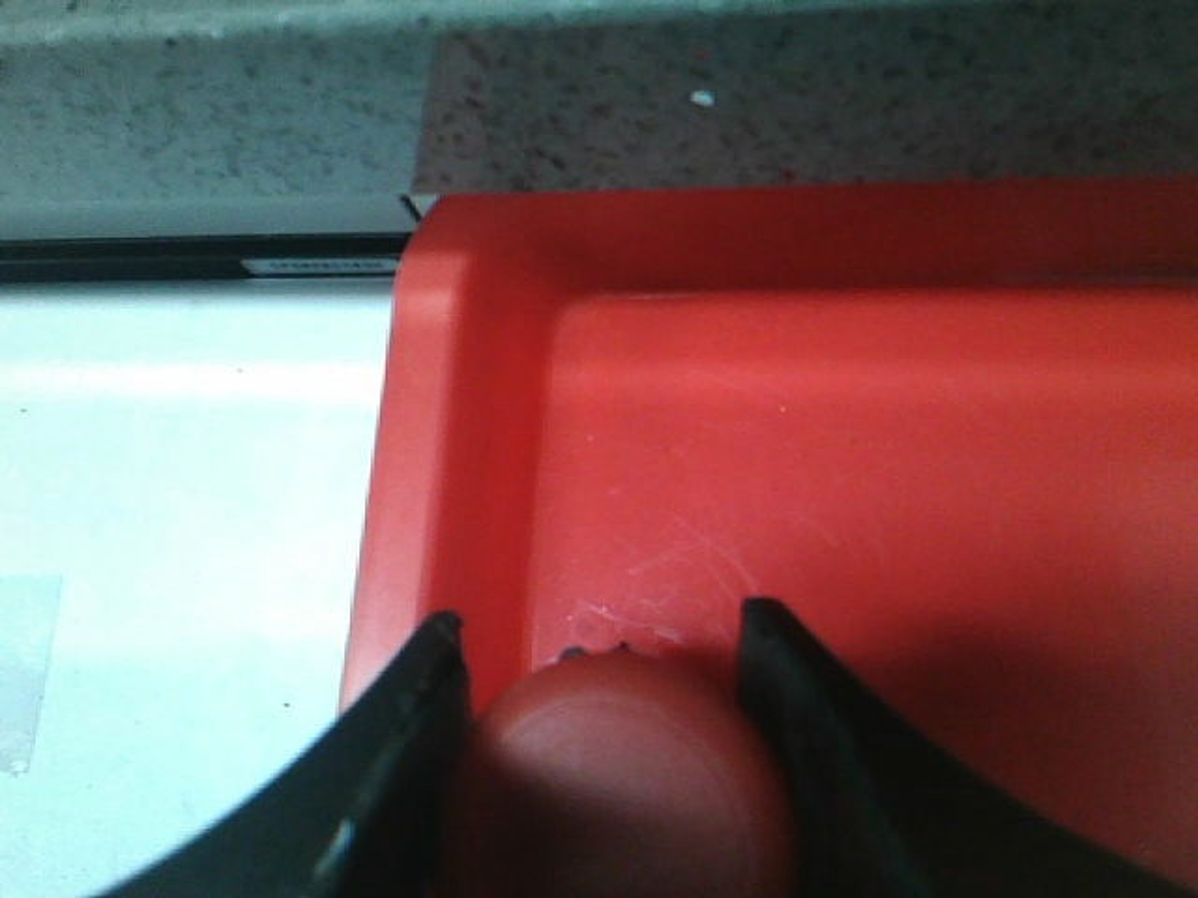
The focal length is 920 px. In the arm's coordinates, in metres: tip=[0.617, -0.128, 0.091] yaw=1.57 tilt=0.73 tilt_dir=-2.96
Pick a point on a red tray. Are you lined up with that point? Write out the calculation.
Red tray: at (891, 410)
Where the gripper would land if lowered vertically: (616, 680)
Gap right in the picture ~ 0.046 m
Gap up in the picture ~ 0.055 m
Picture right, in the arm's axes = (cos(yaw), sin(yaw)) = (cos(1.57), sin(1.57)) = (0.001, 1.000)
Picture up, in the arm's axes = (-sin(yaw), cos(yaw)) = (-1.000, 0.001)
Move = gap right * picture right + gap up * picture up = 0.046 * (0.001, 1.000) + 0.055 * (-1.000, 0.001) = (-0.055, 0.046) m
New position = tip + move = (0.617, -0.128) + (-0.055, 0.046) = (0.562, -0.082) m
Distance to move = sqrt((-0.055)**2 + 0.046**2) = 0.072 m
Lined up (within 0.02 m)? 0.072 >= 0.02, so no
